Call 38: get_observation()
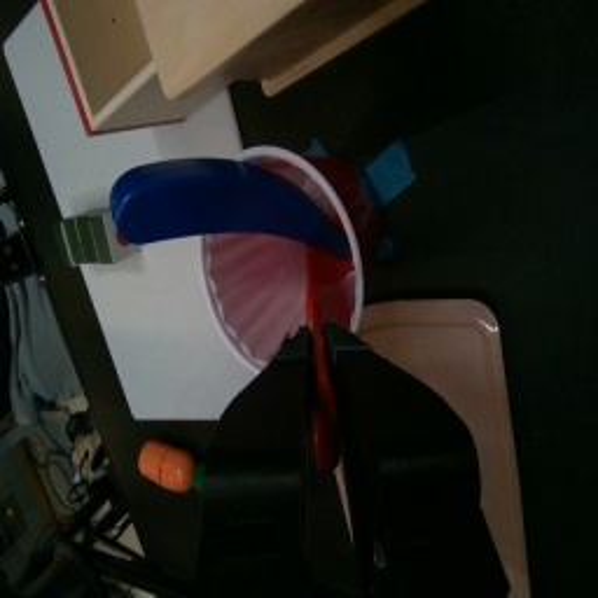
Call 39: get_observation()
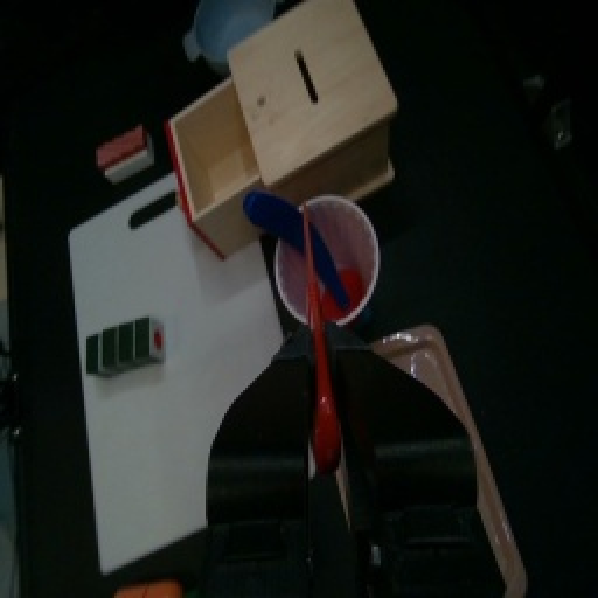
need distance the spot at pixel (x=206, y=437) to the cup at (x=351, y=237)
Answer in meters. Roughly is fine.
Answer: About 0.25 meters.
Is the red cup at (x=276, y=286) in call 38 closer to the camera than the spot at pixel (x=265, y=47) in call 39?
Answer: Yep.
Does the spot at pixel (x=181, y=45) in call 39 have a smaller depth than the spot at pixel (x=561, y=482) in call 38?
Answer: Nope.
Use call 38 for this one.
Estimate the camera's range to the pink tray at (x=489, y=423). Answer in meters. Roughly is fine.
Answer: About 0.28 meters.
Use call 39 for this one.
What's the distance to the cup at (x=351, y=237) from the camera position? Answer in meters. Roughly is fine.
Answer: About 0.38 meters.
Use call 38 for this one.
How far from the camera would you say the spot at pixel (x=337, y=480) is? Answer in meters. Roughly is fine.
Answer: About 0.37 meters.
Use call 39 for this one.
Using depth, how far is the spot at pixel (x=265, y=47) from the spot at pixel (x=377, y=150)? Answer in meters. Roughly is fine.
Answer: About 0.15 meters.
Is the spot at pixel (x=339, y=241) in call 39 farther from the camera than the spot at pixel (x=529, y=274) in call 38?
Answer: Yep.
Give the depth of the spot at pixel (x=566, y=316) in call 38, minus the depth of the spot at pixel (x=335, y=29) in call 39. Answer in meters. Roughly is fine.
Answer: -0.14 meters.
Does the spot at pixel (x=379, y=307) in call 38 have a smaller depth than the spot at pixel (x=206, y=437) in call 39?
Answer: Yep.
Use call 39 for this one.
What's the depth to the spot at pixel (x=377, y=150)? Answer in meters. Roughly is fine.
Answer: About 0.41 meters.
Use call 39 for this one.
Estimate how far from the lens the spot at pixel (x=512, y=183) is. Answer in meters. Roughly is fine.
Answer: About 0.43 meters.
